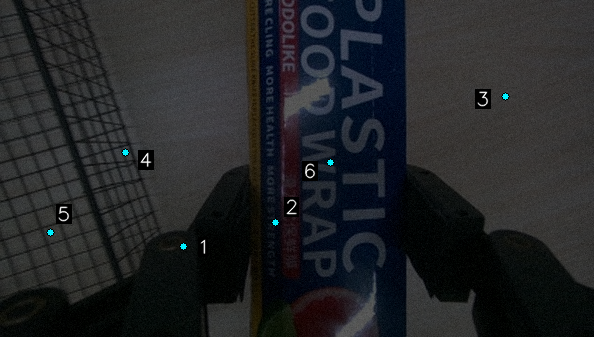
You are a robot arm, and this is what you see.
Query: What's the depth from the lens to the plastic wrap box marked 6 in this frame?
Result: approximately 8.6 centimetres
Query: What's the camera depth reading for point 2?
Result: approximately 8.3 centimetres
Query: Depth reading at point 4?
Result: approximately 22.1 centimetres
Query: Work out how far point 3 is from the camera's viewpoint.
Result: approximately 25.7 centimetres
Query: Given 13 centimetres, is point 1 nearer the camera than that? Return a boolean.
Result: true
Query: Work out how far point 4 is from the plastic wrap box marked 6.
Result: approximately 19.1 centimetres
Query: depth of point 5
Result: approximately 21.8 centimetres
